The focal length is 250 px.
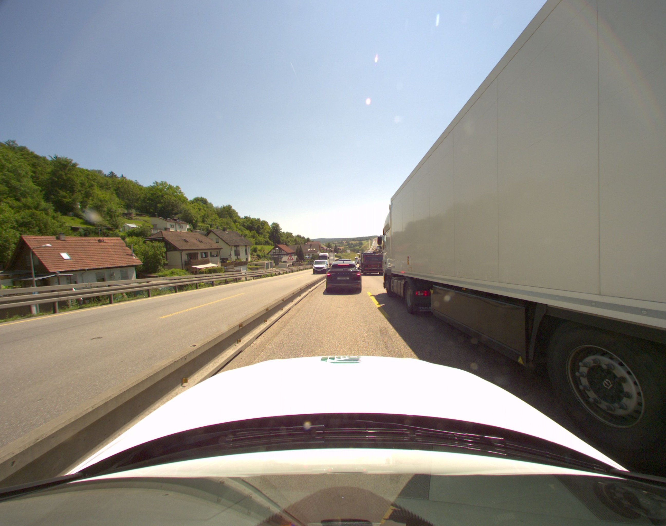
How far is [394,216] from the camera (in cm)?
904

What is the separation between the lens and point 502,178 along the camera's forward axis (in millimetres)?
3026

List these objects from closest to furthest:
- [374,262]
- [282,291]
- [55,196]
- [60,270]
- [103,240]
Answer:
1. [282,291]
2. [374,262]
3. [60,270]
4. [103,240]
5. [55,196]

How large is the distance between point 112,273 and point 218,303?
3836 cm

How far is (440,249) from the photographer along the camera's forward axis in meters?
4.90

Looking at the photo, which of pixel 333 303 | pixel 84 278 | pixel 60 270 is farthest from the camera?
pixel 84 278

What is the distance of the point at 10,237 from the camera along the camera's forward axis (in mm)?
31799

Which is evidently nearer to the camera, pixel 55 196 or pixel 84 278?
pixel 84 278

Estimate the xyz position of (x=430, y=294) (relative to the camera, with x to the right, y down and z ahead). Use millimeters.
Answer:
(2427, 864, 6540)

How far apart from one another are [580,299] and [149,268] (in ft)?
170

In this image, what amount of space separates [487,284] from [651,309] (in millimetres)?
1848

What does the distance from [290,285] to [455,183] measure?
47.1 ft

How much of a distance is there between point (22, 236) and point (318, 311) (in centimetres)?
5100

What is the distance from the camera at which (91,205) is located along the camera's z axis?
215 feet

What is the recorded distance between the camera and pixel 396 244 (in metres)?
8.75

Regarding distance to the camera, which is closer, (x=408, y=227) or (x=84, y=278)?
(x=408, y=227)

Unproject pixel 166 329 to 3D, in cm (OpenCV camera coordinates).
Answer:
(-411, 160, 598)

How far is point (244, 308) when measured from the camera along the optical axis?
8619mm

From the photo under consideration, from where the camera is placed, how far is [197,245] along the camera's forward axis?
5169cm

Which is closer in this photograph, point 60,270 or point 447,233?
point 447,233

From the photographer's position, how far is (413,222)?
6.78 m

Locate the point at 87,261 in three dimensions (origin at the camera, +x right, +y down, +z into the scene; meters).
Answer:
(-33.74, -0.02, 33.64)

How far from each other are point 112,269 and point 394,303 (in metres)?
44.4
